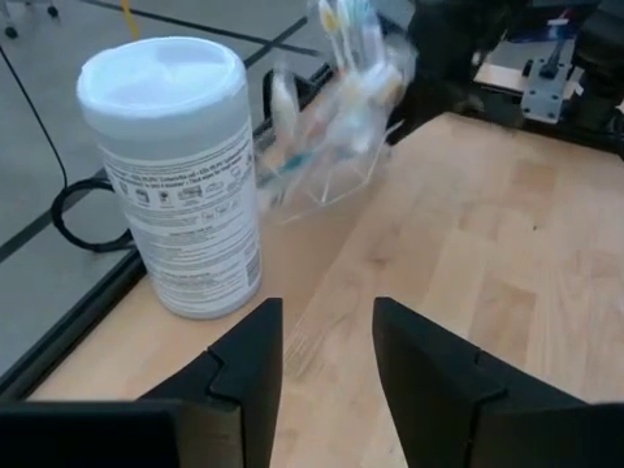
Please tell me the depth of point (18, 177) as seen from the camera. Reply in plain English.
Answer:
Depth: 70.2 in.
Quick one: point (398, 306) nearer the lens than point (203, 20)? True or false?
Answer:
True
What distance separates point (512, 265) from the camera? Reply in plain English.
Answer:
Close to 17.1 in.
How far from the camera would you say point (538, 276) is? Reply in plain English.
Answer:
16.8 in or so.
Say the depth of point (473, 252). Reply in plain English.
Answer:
About 17.5 in from the camera.
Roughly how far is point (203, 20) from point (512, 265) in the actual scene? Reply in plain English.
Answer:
Just about 122.5 in.
